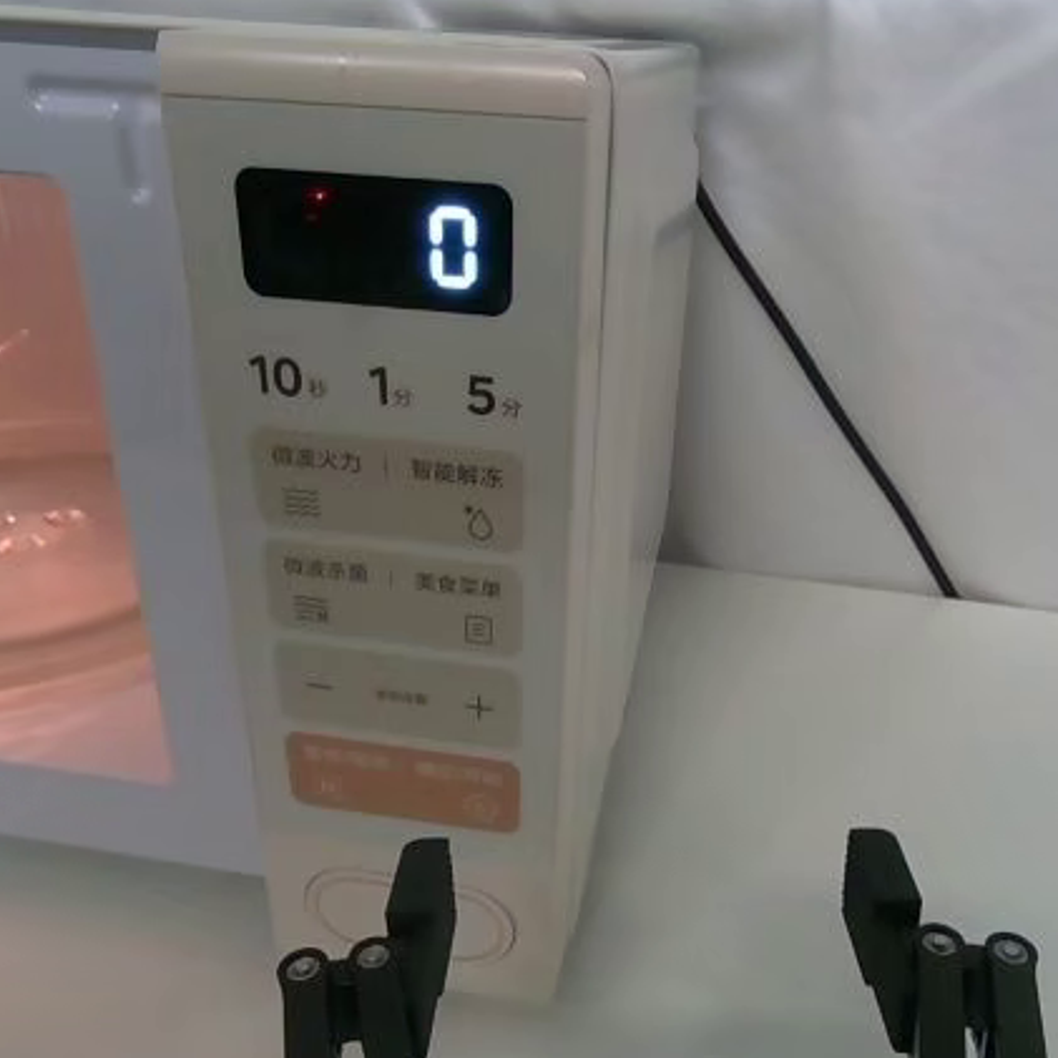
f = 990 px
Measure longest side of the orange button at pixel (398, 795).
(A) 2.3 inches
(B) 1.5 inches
(A) 2.3 inches

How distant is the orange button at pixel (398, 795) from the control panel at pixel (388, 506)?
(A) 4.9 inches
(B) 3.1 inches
(B) 3.1 inches

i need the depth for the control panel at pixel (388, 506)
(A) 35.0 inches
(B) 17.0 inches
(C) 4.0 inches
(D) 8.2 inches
(D) 8.2 inches

